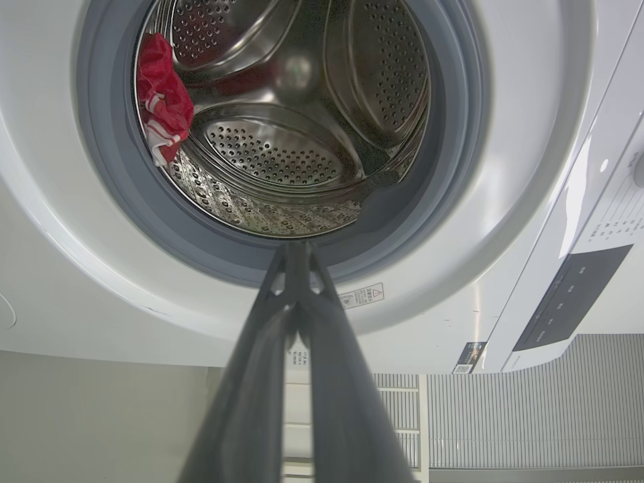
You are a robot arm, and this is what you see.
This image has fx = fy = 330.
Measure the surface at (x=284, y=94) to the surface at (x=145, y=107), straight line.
around 30.8 cm
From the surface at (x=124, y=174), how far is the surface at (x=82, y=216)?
around 7.4 cm
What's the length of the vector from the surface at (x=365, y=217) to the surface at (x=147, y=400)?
around 96.6 cm
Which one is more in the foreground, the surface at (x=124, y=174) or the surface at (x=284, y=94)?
the surface at (x=124, y=174)
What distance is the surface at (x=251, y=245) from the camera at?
around 40.0 cm
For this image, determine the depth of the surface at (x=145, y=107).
around 37.0 cm
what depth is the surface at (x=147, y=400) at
around 97.5 cm
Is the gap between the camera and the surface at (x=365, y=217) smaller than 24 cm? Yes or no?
no
